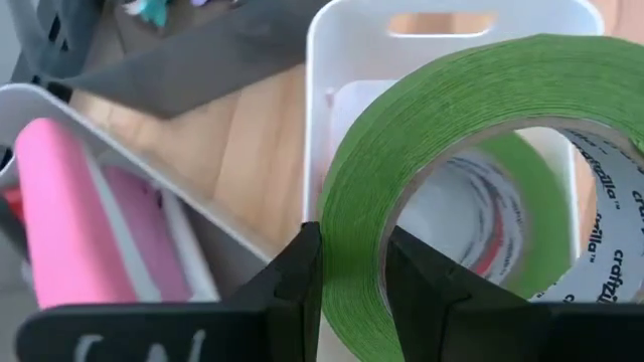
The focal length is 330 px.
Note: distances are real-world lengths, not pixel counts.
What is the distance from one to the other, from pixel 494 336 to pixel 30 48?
0.24 meters

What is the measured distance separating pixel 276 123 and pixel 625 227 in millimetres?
196

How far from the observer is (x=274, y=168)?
23.1 centimetres

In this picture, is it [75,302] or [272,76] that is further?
[272,76]

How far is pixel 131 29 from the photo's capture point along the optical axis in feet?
0.82

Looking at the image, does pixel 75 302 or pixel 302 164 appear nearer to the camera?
pixel 75 302

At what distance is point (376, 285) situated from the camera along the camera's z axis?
9.8 cm

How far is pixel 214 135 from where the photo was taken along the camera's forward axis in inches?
9.34

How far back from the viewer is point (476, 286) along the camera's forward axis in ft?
0.21

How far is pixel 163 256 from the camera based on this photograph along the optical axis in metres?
0.15

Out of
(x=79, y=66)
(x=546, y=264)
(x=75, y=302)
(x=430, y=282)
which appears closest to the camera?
(x=430, y=282)

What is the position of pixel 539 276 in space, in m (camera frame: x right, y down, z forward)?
(0.095, 0.040, 0.142)

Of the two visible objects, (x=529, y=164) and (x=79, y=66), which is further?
(x=79, y=66)

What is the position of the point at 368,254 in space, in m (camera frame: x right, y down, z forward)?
(0.013, 0.021, 0.095)

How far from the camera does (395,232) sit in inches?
3.72

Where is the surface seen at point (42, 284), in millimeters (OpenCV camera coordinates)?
(-107, 38, 123)

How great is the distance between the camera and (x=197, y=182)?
0.761ft

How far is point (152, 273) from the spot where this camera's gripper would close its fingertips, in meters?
0.09

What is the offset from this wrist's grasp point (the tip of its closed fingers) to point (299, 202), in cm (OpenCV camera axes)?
(-2.8, -0.6, 11.7)

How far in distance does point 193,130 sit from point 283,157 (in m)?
0.07

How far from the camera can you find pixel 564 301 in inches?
4.73

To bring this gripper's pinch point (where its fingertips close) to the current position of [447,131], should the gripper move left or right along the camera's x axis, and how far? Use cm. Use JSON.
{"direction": "right", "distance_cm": 2.2}

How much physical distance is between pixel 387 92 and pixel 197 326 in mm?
81

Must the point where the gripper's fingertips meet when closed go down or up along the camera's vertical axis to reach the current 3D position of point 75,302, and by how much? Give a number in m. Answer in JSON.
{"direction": "down", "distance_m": 0.025}

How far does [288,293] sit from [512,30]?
185 mm

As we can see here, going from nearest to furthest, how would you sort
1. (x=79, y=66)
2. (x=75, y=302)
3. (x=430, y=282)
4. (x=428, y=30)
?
(x=430, y=282)
(x=75, y=302)
(x=79, y=66)
(x=428, y=30)

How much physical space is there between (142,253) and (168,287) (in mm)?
19
